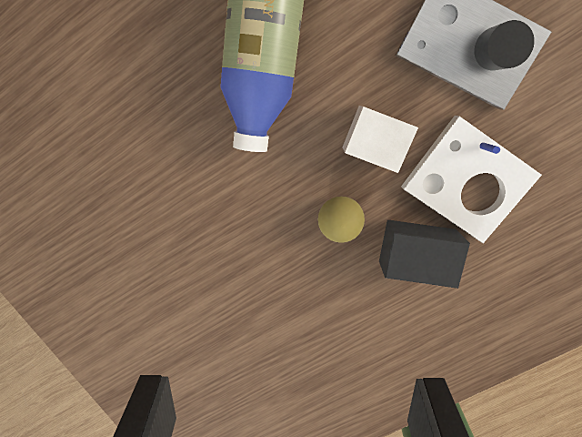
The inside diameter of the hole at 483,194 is 3.9 cm.
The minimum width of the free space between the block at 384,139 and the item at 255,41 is 5.9 cm.
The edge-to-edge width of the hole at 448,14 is 1.6 cm.
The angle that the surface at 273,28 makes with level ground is 23°.
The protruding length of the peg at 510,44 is 3.0 cm.
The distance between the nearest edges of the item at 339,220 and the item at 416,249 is 2.5 cm.
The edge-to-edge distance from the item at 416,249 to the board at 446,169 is 0.4 cm.
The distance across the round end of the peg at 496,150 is 0.6 cm.
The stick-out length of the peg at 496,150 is 3.0 cm.
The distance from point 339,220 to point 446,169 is 10.9 cm.
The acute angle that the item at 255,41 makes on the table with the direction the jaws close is 83°.
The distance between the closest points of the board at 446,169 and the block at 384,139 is 2.0 cm.
